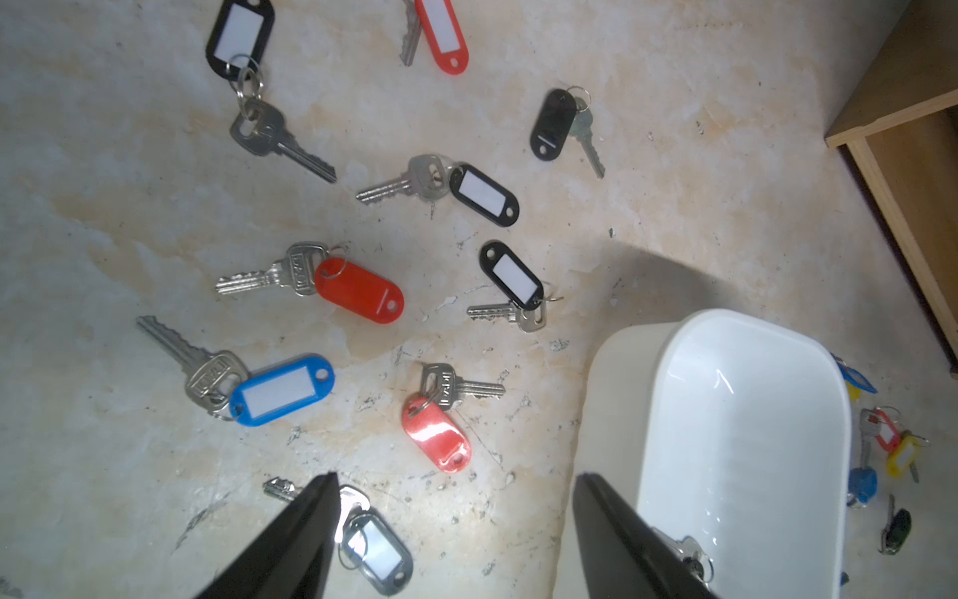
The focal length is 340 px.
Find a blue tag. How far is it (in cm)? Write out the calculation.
Position in the image: (284, 390)
Opposite edges: (273, 369), (290, 412)
Apparent span = sqrt((290 - 273)^2 + (412 - 369)^2) = 46 px
Real span ≈ 2.2 cm
Depth = focal length * real span / apparent span = 340 * 2.2 / 46 = 16.3 cm
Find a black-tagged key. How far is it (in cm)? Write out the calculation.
Position in the image: (474, 188)
Opposite edges: (451, 173), (517, 217)
Apparent span = sqrt((517 - 451)^2 + (217 - 173)^2) = 79 px
Real span ≈ 4.8 cm
Depth = focal length * real span / apparent span = 340 * 4.8 / 79 = 20.7 cm
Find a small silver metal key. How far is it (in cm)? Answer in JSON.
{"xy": [267, 138], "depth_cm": 17.0}
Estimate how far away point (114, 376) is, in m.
0.148
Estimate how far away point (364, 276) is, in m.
0.180
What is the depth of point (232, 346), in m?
0.162
